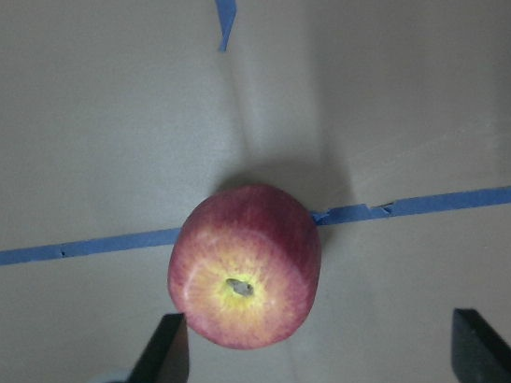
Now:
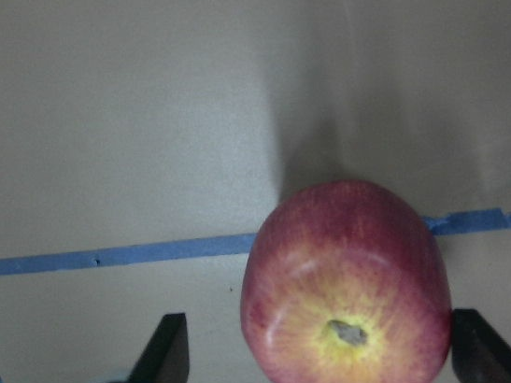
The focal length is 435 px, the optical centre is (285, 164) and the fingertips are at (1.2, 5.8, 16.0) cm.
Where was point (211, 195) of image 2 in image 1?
[152, 198]
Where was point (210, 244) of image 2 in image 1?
[153, 236]
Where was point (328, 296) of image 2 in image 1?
[223, 261]
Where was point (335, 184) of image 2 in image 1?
[241, 187]
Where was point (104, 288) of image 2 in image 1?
[68, 275]
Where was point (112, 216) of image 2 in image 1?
[74, 216]
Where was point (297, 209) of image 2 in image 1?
[210, 204]
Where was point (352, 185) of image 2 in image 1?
[252, 187]
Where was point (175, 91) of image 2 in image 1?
[122, 118]
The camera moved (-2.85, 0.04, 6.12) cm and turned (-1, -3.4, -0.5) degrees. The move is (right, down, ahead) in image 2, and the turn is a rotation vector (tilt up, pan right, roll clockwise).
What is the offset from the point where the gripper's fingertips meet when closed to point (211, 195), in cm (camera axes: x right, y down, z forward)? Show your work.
Match in image 1: (152, 198)
Lens distortion: small
Without the rotation = (152, 198) rotated by (1, 3.4, 0.5) degrees = (180, 189)
Shift in x = 180 - 211 = -31 px
Pixels from centre = 180 - 285 = -105 px
Depth = (focal length * move right - pixels from centre * move ahead) / shift = (435 * (-2.85) - (-105) * 6.12) / (-31) = (-1239.75 - (-642.6)) / (-31) = -597.15 / (-31) = 19.3 cm
Right of the camera = (x - centre x) * depth / focal length = (211 - 285) * 19.3 / 435 = -3.3 cm
Down from the camera = (y - centre y) * depth / focal length = (195 - 164) * 19.3 / 435 = 1.4 cm
From the fingertips = (right, down, depth) - fingertips = (-3.3, 1.4, 19.3) - (1.2, 5.8, 16.0) = (-4.5, -4.4, 3.3) cm
Is that point where the fingertips would close? no
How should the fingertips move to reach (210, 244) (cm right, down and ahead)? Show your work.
Match in image 1: (153, 236)
Lens distortion: small
Without the rotation = (153, 236) rotated by (1, 3.4, 0.5) degrees = (180, 226)
Shift in x = 180 - 210 = -30 px
Pixels from centre = 180 - 285 = -105 px
Depth = (focal length * move right - pixels from centre * move ahead) / shift = (435 * (-2.85) - (-105) * 6.12) / (-30) = (-1239.75 - (-642.6)) / (-30) = -597.15 / (-30) = 19.9 cm
Right of the camera = (x - centre x) * depth / focal length = (210 - 285) * 19.9 / 435 = -3.4 cm
Down from the camera = (y - centre y) * depth / focal length = (244 - 164) * 19.9 / 435 = 3.7 cm
From the fingertips = (right, down, depth) - fingertips = (-3.4, 3.7, 19.9) - (1.2, 5.8, 16.0) = (-4.6, -2.1, 3.9) cm
Is that point where the fingertips would close? no
